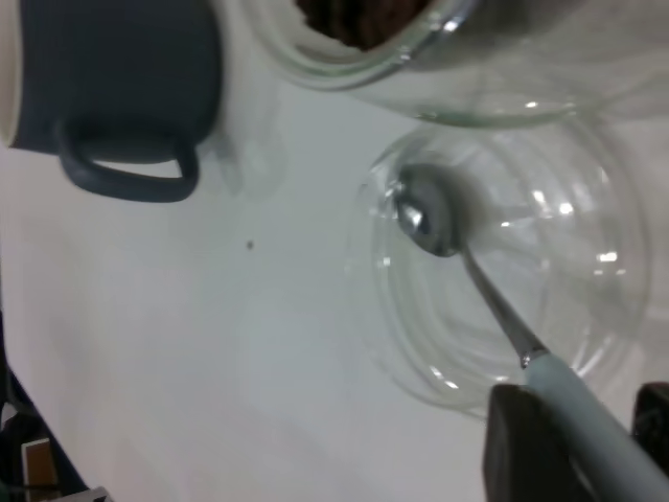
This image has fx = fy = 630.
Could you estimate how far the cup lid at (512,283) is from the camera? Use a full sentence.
The cup lid at (512,283) appears at a camera distance of 0.174 m.
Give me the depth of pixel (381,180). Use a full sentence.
Pixel (381,180) appears at a camera distance of 0.214 m.
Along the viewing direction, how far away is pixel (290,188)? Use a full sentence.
The camera depth at pixel (290,188) is 0.260 m.
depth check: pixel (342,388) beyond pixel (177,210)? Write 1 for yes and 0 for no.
0
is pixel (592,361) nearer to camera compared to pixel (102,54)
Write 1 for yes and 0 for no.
1
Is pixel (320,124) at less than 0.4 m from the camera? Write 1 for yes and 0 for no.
1
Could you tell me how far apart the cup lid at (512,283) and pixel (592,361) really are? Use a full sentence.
The cup lid at (512,283) and pixel (592,361) are 0.029 m apart.
